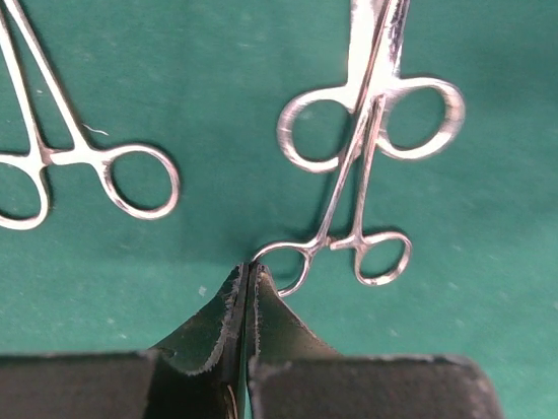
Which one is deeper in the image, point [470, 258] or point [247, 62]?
point [470, 258]
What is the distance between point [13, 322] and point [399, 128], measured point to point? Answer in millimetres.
approx. 168 millimeters
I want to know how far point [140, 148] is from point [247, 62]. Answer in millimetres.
approx. 41 millimeters
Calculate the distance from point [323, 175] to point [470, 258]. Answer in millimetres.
approx. 79 millimeters
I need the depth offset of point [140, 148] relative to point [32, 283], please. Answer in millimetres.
approx. -31 millimeters
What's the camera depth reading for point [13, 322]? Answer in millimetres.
approx. 161 millimeters
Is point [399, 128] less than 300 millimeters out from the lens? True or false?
true
